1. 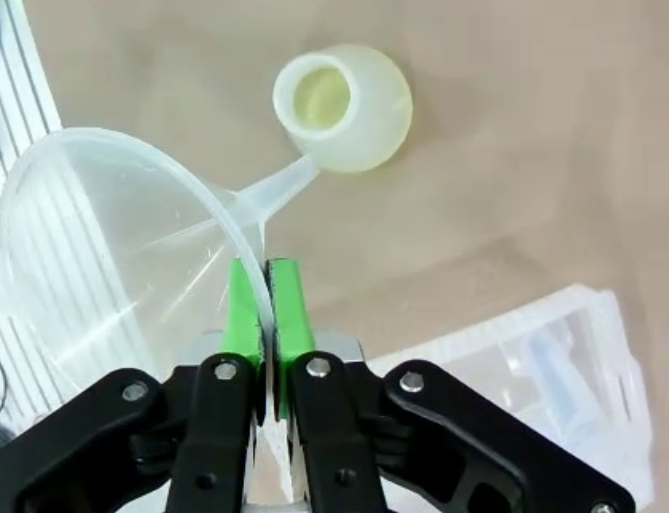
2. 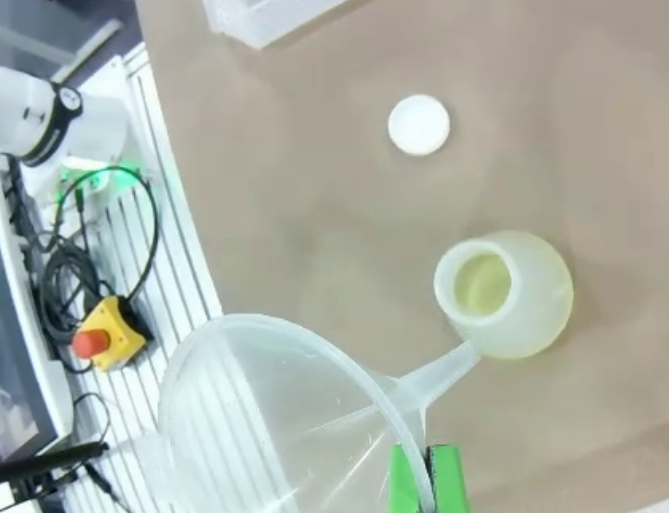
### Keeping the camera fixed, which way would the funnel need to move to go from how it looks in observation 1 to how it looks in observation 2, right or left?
right

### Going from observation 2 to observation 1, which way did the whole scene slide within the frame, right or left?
left

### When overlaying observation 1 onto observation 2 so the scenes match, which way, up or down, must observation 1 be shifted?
down

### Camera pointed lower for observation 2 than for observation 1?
no

